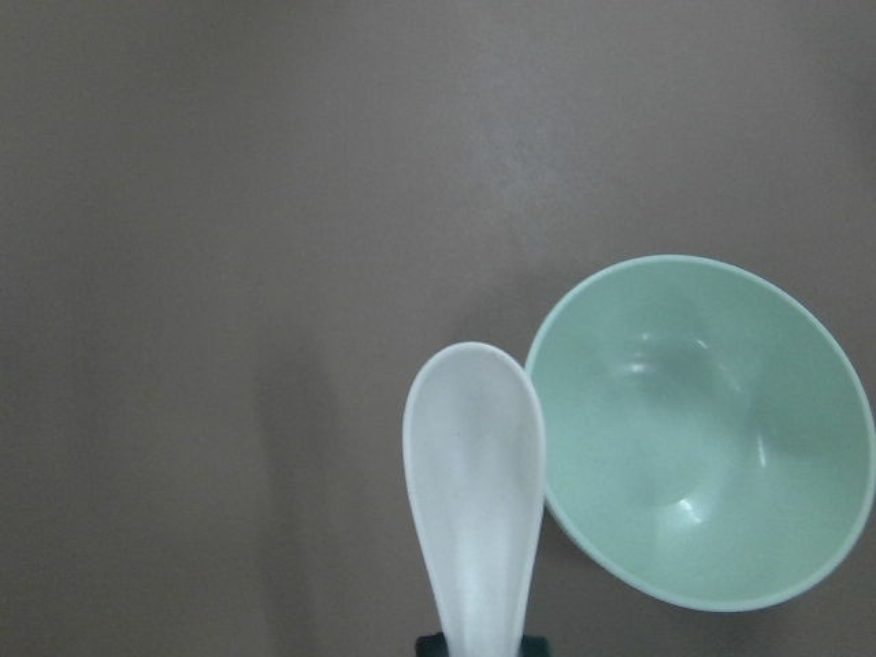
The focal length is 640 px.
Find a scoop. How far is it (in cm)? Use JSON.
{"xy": [472, 431], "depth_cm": 18.0}
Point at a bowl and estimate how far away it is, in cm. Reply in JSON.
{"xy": [706, 409], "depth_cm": 28.6}
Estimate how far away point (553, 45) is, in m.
0.375
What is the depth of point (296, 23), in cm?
36.8
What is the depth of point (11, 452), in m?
0.268
